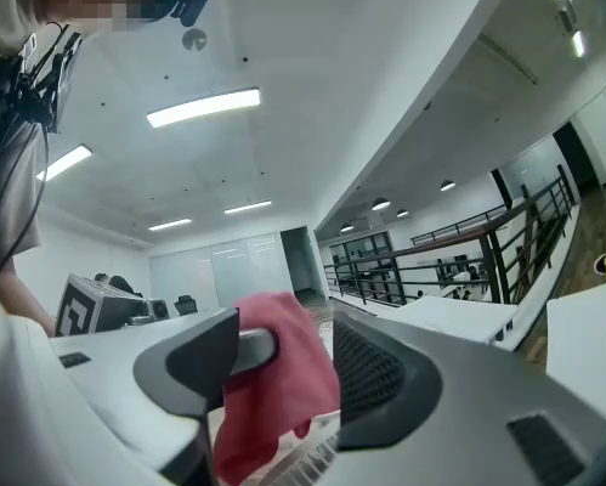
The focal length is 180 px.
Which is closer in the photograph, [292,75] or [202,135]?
[292,75]

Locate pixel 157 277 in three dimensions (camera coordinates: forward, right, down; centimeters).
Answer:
(461.5, -438.8, 119.5)

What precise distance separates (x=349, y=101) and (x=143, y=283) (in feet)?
22.01

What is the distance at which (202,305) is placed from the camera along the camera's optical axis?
4.72 metres

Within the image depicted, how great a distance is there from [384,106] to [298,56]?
1.36 metres

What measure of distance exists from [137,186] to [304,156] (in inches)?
161.65

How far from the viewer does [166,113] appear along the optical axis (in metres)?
1.21

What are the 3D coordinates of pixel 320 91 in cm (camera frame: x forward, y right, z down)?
(228.6, 31.1, -236.2)

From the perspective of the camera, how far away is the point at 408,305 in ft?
3.14

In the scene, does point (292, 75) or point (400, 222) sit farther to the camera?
point (400, 222)

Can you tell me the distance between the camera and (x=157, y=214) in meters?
4.45

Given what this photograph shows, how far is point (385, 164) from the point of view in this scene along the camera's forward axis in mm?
4689

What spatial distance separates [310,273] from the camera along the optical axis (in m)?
6.14

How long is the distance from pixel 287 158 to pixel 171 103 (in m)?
2.71

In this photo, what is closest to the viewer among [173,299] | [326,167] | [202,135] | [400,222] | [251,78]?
[251,78]

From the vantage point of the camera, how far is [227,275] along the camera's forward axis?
16.388 ft

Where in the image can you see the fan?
(296, 472)

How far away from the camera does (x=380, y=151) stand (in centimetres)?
187.1
